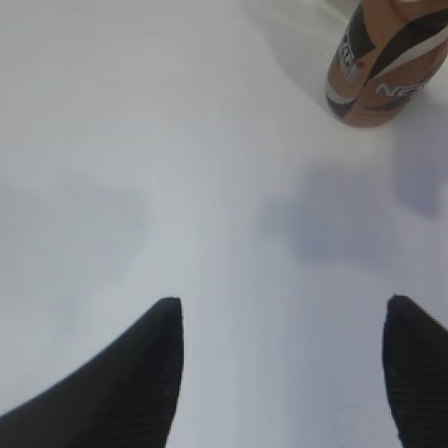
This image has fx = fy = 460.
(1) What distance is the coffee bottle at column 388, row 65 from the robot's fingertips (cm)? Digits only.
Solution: 17.6
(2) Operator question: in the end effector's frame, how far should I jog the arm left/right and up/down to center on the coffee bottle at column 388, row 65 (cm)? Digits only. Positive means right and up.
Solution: (5.7, 5.6)
